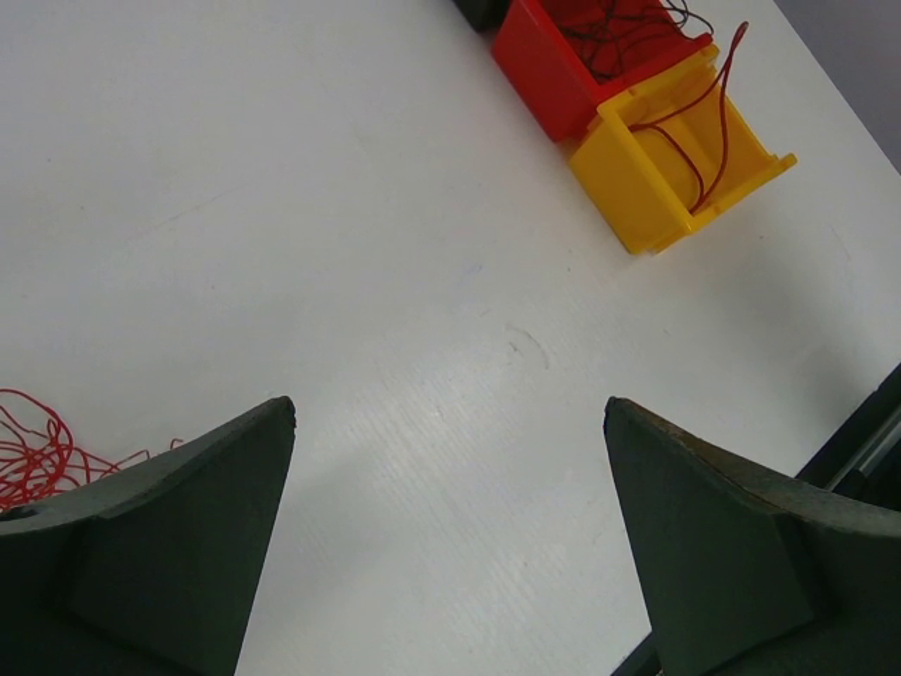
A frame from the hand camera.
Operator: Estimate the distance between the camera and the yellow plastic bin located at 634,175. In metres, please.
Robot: 0.416 m.
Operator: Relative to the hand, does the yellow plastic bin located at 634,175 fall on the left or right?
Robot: Right.
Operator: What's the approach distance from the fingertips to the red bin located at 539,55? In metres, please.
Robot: 0.367 m.
